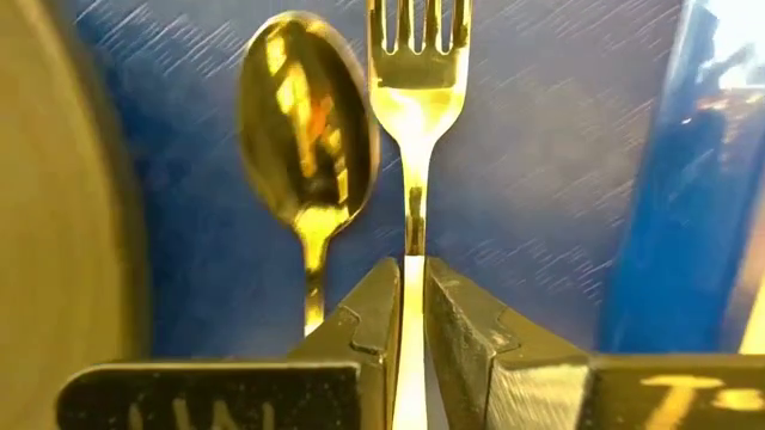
To be level with the fork @ x=414, y=72, the gripper must still advance 12 millimetres.
Along its own axes, the gripper should go toward the fork @ x=414, y=72 by 2 millimetres to the left and 55 millimetres up.
